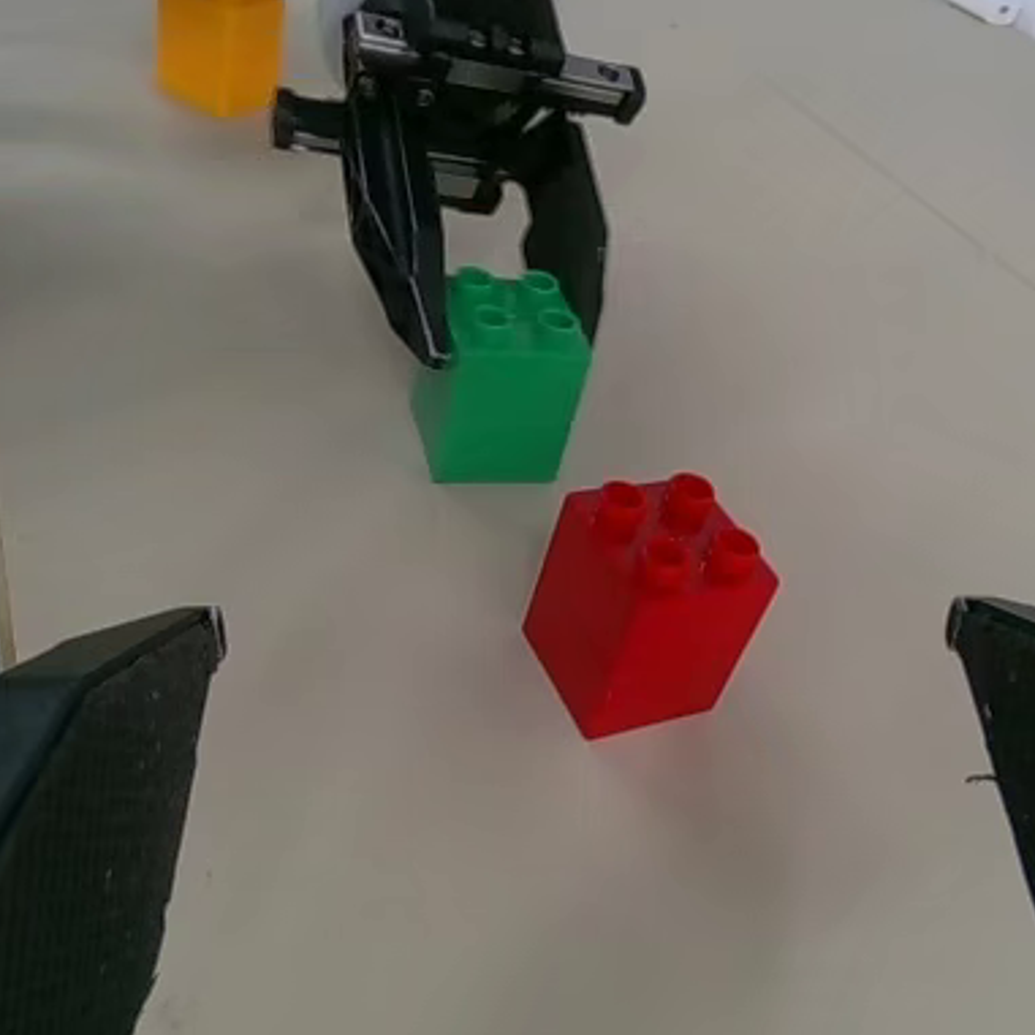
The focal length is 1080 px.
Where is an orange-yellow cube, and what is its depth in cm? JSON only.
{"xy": [224, 33], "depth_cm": 35.3}
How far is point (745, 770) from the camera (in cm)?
21.2
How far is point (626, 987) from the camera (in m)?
0.172
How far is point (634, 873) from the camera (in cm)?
18.9
